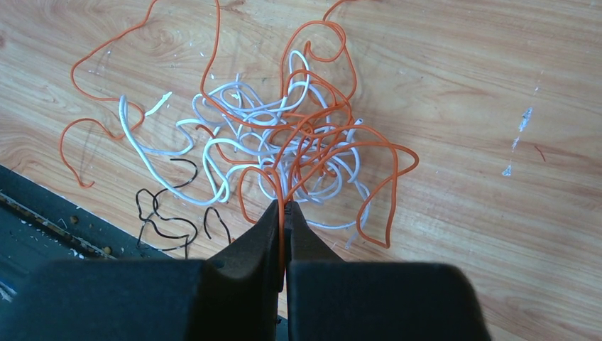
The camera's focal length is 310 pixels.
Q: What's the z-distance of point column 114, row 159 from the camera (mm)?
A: 262 millimetres.
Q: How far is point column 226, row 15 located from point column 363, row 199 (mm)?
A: 174 millimetres.
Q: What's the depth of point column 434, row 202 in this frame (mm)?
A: 191 millimetres.
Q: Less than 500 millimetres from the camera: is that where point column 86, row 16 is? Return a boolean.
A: True
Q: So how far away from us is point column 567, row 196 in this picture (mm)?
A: 172 millimetres.
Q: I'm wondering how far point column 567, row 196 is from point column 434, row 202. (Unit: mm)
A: 70 millimetres.
